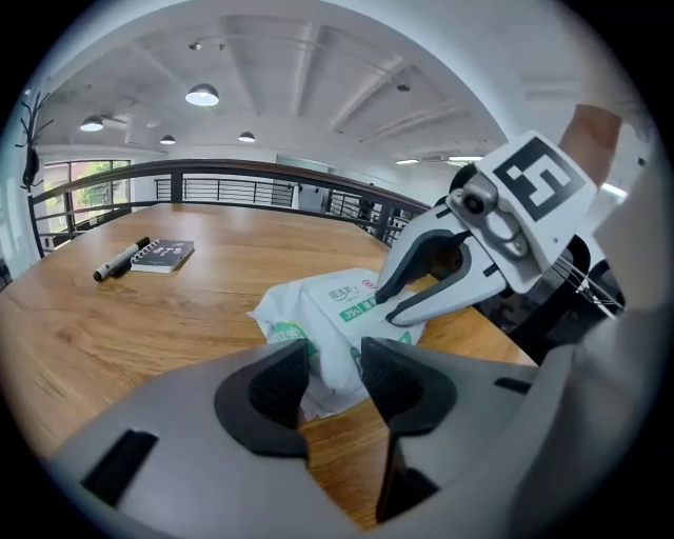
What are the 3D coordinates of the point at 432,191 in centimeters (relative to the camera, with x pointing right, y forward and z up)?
(371.9, 517.5, 276.9)

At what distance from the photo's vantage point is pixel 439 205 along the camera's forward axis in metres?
0.14

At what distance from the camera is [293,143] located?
4784 mm

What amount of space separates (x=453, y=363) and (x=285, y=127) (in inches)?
261.26

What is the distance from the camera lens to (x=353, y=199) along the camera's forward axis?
4.75m

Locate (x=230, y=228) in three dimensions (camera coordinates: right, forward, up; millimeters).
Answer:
(-278, 372, 92)

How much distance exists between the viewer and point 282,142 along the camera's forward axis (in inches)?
183.53

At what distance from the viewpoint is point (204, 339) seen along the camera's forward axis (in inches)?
4.42

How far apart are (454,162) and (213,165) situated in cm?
586.6

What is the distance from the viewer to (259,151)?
4615 millimetres

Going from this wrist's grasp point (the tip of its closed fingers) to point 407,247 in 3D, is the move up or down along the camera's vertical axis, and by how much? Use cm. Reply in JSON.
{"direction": "up", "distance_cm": 6.8}

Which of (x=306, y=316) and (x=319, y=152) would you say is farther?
(x=319, y=152)

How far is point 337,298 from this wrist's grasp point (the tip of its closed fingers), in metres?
0.04

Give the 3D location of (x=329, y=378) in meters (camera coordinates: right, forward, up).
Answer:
(-0.004, 0.095, -0.079)

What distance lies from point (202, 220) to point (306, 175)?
1.868 ft

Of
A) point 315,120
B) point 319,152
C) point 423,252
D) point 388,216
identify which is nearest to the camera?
point 423,252

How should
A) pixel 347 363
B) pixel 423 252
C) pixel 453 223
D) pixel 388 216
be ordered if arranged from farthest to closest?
pixel 388 216, pixel 423 252, pixel 453 223, pixel 347 363

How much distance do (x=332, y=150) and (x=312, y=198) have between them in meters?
2.05

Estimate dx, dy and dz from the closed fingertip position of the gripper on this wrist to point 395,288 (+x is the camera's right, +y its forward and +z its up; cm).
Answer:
(5.2, 4.0, 2.8)

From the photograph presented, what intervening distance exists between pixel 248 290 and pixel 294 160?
6575 millimetres

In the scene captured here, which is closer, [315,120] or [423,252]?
[423,252]

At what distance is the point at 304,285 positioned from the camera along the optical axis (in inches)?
5.98

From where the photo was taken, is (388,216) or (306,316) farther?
(388,216)

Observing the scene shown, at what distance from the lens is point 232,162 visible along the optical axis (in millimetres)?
630

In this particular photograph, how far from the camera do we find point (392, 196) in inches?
37.53

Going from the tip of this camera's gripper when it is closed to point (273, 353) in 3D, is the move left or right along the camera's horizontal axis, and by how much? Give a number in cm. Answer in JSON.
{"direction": "left", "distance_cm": 3.9}

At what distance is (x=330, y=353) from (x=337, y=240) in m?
0.41
